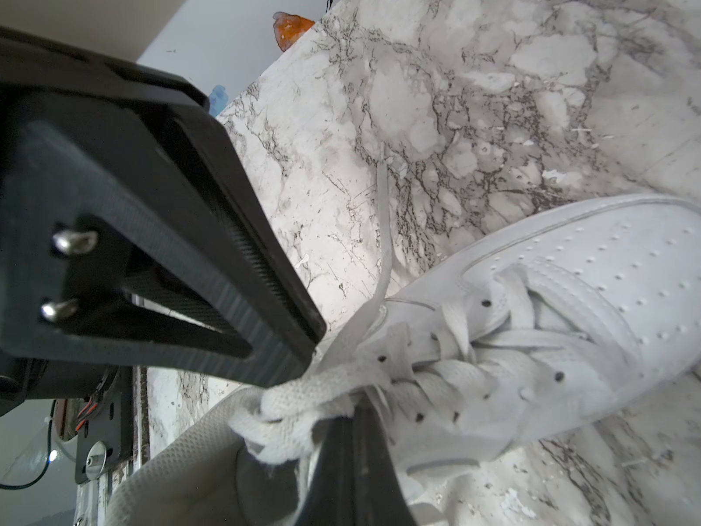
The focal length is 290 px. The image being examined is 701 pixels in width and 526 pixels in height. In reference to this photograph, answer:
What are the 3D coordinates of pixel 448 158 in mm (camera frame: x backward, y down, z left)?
(-233, -77, -77)

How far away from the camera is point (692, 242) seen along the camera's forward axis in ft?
0.38

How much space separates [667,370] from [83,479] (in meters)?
0.43

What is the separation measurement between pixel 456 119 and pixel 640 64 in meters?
0.11

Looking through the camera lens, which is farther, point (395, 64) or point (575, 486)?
point (395, 64)

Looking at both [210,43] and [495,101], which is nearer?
[495,101]

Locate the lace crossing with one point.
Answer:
[309,396]

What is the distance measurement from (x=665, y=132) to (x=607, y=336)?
0.15 meters

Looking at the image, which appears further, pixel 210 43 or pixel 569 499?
pixel 210 43

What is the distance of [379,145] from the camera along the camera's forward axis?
266mm

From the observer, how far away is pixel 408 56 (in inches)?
11.22

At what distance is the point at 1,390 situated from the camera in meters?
0.24

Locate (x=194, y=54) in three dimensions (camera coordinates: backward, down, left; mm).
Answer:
(-404, -272, 219)

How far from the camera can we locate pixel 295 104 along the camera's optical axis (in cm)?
33.7

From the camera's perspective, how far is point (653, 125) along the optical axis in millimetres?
181

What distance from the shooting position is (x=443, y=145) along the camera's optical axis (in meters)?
0.24

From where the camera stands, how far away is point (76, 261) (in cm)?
6.4

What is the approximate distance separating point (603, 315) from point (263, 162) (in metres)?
0.32
